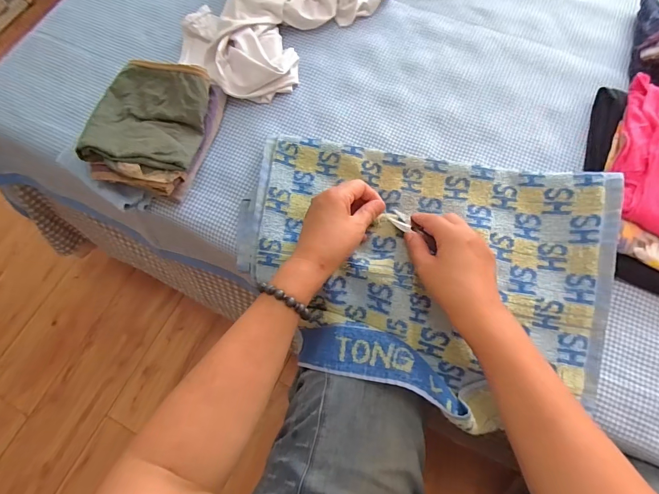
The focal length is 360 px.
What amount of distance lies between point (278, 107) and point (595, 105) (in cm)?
42.8

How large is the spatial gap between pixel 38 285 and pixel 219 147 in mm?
787

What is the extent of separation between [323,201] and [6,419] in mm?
980

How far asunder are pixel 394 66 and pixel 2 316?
3.507 ft

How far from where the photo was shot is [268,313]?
13.16 inches

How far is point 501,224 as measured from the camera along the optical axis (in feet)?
1.38

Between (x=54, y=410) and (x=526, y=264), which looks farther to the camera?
(x=54, y=410)

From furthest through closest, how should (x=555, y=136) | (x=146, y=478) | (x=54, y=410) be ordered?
(x=54, y=410) → (x=555, y=136) → (x=146, y=478)

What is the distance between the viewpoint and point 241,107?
1.610ft

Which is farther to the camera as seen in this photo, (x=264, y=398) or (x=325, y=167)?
(x=325, y=167)

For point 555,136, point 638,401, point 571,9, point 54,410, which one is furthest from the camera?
point 54,410

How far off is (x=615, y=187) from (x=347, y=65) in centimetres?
37.1

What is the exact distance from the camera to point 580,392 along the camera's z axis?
0.37 m

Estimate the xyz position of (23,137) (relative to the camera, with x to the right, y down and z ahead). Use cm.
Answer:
(-38.4, -13.8, 44.6)

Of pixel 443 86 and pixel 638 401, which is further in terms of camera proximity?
pixel 443 86

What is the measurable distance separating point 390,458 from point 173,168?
1.292ft

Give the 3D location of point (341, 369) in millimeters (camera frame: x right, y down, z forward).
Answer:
(13, 132, 383)

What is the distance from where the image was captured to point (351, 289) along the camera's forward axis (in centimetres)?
40.6

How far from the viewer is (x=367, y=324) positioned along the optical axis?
39.5cm

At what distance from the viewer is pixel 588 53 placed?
19.83 inches

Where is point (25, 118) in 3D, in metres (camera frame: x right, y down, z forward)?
(-0.401, -0.170, 0.467)

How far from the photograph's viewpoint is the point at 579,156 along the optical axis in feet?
1.51

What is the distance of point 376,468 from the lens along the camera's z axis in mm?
352
